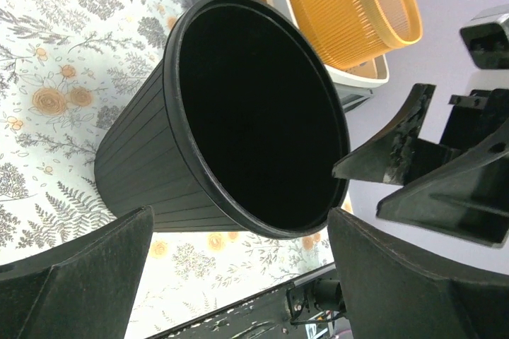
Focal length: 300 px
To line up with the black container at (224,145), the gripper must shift left.
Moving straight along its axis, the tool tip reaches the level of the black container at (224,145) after 0.27 meters.
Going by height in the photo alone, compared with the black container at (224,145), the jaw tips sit lower.
